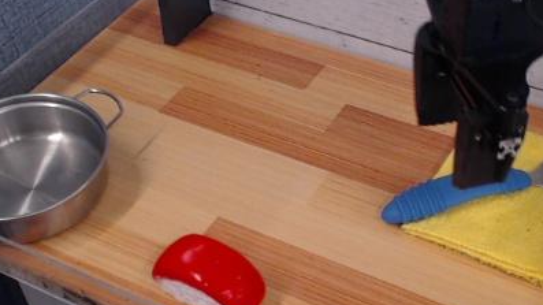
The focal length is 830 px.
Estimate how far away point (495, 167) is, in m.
0.401
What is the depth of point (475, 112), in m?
0.371
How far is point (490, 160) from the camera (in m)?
0.396
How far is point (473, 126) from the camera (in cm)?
36.7
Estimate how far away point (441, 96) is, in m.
0.437
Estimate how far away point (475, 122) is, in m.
0.367
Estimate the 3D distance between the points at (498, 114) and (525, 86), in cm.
1.6
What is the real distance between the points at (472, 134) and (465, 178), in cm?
3.1
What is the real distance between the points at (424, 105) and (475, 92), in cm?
5.4
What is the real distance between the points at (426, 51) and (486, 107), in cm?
5.9
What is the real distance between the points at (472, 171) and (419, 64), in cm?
7.1
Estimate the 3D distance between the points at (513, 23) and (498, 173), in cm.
7.5
